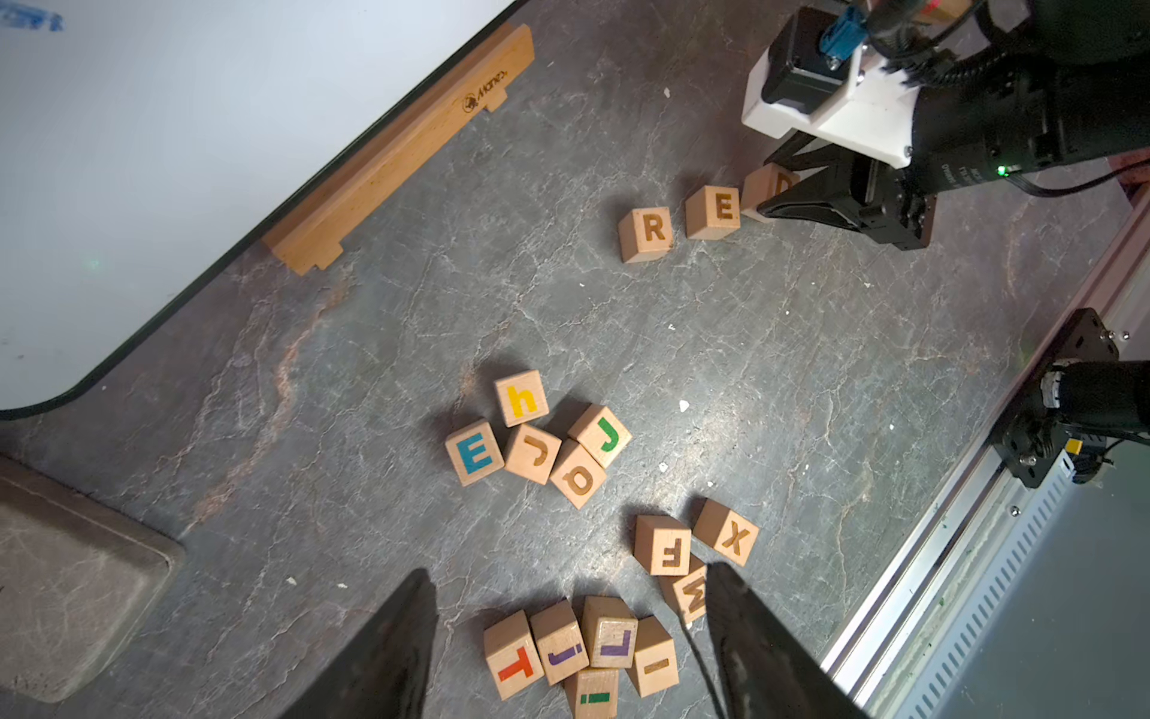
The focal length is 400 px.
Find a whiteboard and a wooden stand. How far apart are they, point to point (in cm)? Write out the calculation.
Whiteboard: pixel (177, 111), depth: about 16.0 cm
Wooden stand: pixel (305, 235), depth: about 20.9 cm
Difference across the image: about 3.8 cm
Depth difference = 20.9 - 16.0 = 4.9 cm
Distance = sqrt(difference across the image^2 + depth difference^2) = sqrt(3.8^2 + 4.9^2) = 6.2 cm
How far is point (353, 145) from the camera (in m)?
0.223
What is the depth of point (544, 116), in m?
0.306
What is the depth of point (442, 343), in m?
0.280
